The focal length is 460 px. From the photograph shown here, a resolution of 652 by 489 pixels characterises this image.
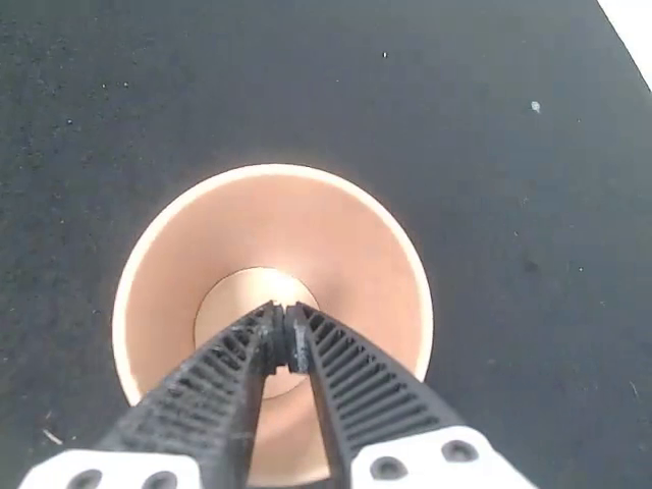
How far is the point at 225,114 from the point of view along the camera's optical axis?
24.6 centimetres

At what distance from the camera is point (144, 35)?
248 mm

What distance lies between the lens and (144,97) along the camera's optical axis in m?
0.24

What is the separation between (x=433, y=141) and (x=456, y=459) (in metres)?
0.23

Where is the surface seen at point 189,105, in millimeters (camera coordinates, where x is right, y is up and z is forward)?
(-68, 69, 242)

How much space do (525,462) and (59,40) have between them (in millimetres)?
313

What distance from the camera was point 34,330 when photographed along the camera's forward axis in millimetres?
188

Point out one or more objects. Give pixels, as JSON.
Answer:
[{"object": "paper cup", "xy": [346, 246]}]

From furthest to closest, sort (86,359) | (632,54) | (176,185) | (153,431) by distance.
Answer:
(632,54)
(176,185)
(86,359)
(153,431)

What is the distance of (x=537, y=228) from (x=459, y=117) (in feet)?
0.27

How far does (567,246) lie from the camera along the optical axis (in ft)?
0.93

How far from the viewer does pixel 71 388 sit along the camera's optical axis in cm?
18.5

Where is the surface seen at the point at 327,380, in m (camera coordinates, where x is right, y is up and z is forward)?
(0.002, -0.030, 0.098)

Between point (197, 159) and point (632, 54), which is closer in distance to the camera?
point (197, 159)

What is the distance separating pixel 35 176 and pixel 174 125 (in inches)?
2.65

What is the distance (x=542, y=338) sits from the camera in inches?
10.06

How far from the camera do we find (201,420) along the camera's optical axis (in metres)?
0.09

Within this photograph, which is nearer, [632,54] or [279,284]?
[279,284]
